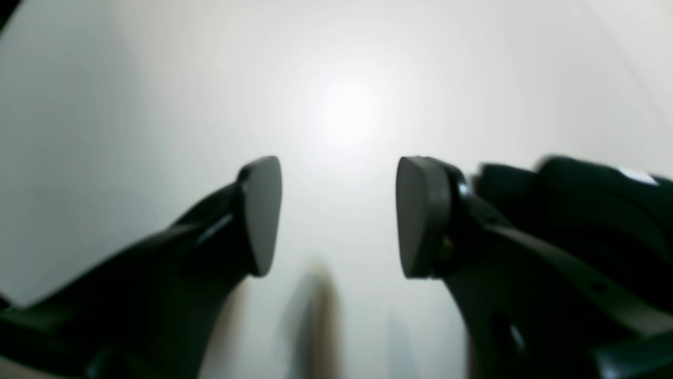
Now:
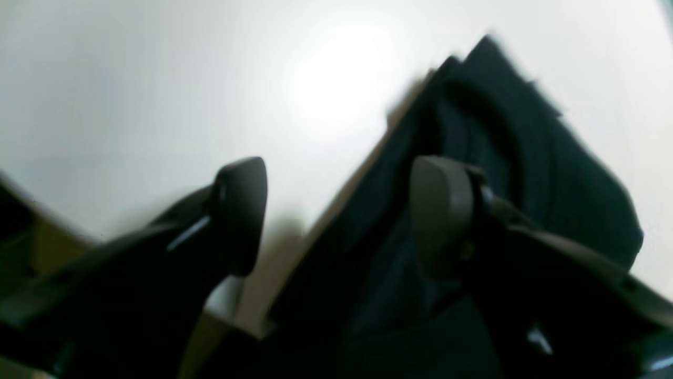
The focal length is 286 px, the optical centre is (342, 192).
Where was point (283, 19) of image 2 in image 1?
[208, 121]
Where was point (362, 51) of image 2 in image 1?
[284, 117]
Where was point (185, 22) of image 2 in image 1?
[133, 156]
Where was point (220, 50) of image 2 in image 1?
[163, 165]
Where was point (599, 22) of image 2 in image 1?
out of view
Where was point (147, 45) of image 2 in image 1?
[110, 184]
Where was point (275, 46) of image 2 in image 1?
[206, 144]
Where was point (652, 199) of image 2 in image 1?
out of view
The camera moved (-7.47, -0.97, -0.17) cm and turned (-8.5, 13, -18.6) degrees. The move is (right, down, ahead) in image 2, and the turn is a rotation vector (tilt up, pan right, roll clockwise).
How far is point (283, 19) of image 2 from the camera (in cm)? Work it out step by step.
Same point in image 1: (208, 121)
Lens distortion: small
Corrected for the turn = (208, 121) rotated by (8.5, -13, 18.6) degrees = (152, 0)
Parallax in x = 152 - 283 = -131 px
Pixels from centre = 152 - 342 = -190 px
Depth = (focal length × move right - pixels from centre × move ahead) / parallax = (286 × (-7.47) - (-190) × (-0.17)) / (-131) = (-2136.42 - 32.3) / (-131) = -2168.72 / (-131) = 16.6 cm
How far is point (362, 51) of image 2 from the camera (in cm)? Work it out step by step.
Same point in image 1: (284, 117)
Lens distortion: small
Corrected for the turn = (284, 117) rotated by (8.5, -13, 18.6) degrees = (246, 35)
Parallax in x = 246 - 362 = -116 px
Pixels from centre = 246 - 342 = -96 px
Depth = (focal length × move right - pixels from centre × move ahead) / parallax = (286 × (-7.47) - (-96) × (-0.17)) / (-116) = (-2136.42 - 16.32) / (-116) = -2152.74 / (-116) = 18.6 cm
